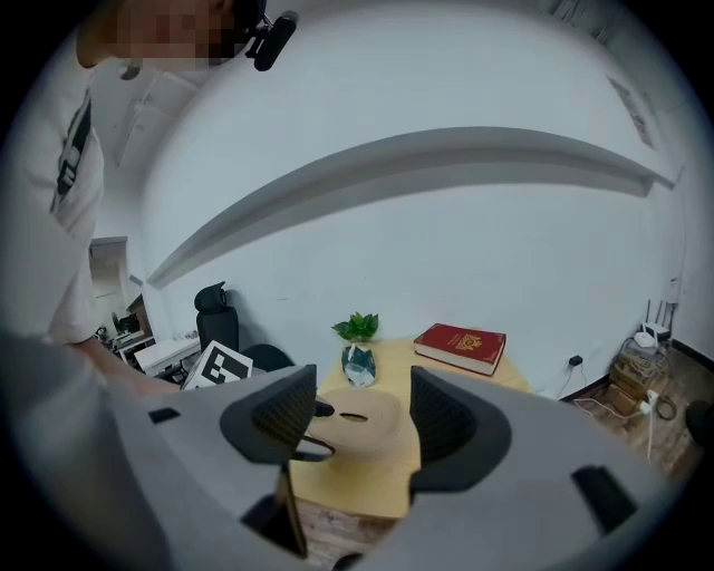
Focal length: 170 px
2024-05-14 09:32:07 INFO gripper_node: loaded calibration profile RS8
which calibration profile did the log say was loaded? Profile RS8
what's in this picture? A fisheye view past two dark gripper fingers shows a yellow table with a red book, a green plant and a round tan object, in a white-walled room with a person on the left.
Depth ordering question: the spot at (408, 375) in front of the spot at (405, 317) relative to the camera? yes
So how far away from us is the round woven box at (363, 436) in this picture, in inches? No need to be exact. 10 inches
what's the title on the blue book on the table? The book on the table is red, not blue.
